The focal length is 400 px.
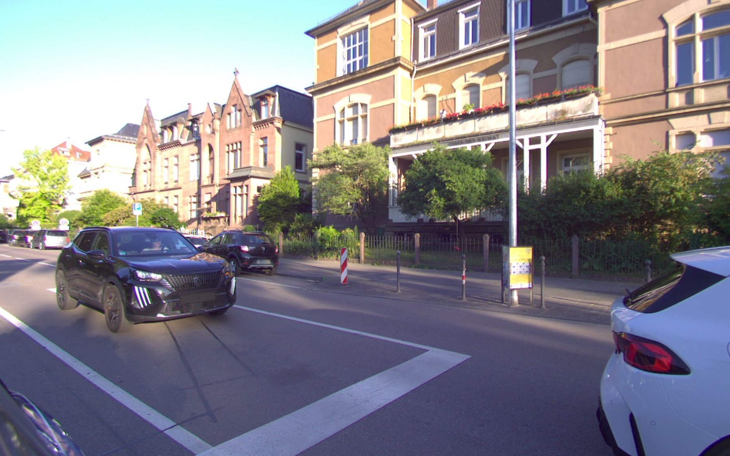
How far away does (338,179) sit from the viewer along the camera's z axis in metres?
19.8

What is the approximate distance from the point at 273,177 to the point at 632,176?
72.4ft

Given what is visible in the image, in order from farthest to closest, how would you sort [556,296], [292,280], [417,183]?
[417,183]
[292,280]
[556,296]

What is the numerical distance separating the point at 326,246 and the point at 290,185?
1042 cm

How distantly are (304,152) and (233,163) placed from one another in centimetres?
662

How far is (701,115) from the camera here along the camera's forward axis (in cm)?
1398

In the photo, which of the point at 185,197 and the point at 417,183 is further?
the point at 185,197

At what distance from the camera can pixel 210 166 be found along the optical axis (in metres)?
38.0

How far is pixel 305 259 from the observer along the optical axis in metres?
20.1

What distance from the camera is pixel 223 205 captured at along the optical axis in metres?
35.7

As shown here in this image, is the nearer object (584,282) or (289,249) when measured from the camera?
(584,282)

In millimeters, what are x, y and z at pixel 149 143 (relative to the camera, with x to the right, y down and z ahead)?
(-24386, -9282, 45253)

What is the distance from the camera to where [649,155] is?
13.0m

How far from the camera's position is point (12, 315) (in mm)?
7045

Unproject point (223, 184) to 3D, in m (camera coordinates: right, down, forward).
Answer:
(-12.60, -3.72, 35.46)

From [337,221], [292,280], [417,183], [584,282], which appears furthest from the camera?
[337,221]

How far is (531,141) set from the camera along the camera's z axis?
1832 centimetres

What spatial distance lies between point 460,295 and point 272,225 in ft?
64.4

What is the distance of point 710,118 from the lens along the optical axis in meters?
13.9

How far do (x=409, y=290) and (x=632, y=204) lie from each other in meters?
7.46

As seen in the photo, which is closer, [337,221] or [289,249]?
[289,249]

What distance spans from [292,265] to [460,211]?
25.5 ft

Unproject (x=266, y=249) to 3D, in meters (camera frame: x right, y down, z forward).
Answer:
(-3.47, 0.75, 14.15)
